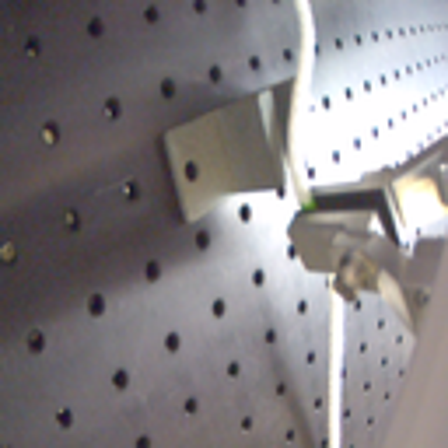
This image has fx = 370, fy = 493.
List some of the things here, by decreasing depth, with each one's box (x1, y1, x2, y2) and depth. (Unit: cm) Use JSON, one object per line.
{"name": "metal bracket", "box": [164, 91, 284, 224], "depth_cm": 15.3}
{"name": "metal pegboard", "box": [0, 0, 448, 448], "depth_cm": 13.3}

